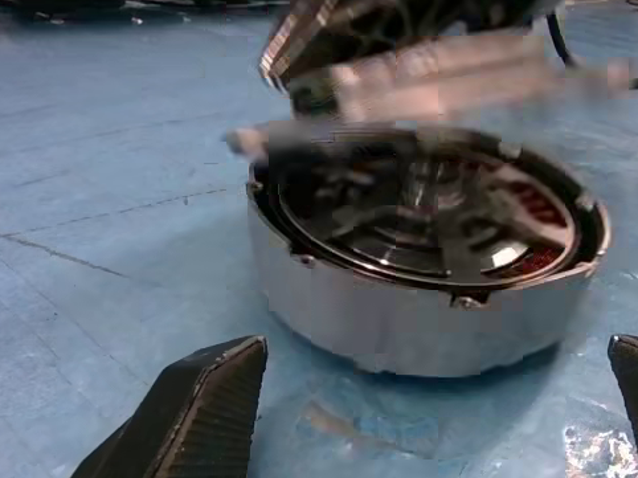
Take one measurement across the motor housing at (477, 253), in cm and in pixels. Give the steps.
Real size ≈ 8.1 cm
Opposite edges: (254, 253), (604, 253)
Size in pixels = 604 - 254 = 350 px
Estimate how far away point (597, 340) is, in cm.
14.7
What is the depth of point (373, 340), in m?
0.113
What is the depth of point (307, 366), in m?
0.129
